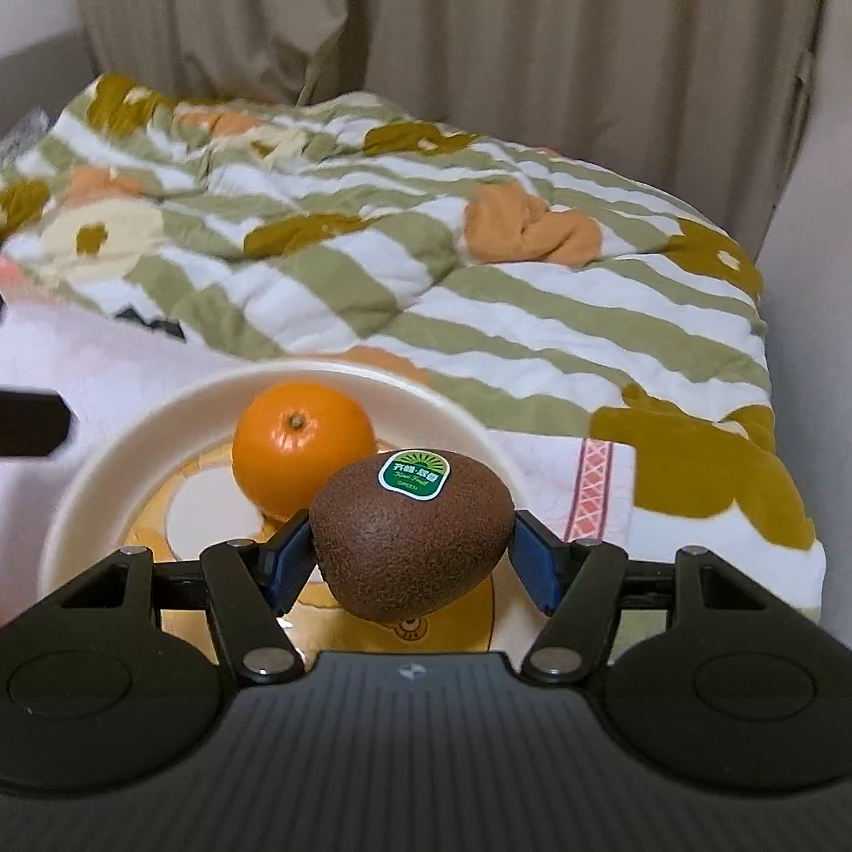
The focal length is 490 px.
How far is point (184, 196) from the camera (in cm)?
76.9
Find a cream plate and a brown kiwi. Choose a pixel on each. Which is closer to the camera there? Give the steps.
Cream plate: at (109, 472), depth ≈ 18.4 cm
Brown kiwi: at (411, 531), depth ≈ 11.4 cm
Compare the depths: 11.4 < 18.4
Answer: brown kiwi
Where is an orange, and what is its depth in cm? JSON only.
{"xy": [303, 459], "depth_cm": 17.5}
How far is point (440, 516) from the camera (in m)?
0.117
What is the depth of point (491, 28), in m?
0.912
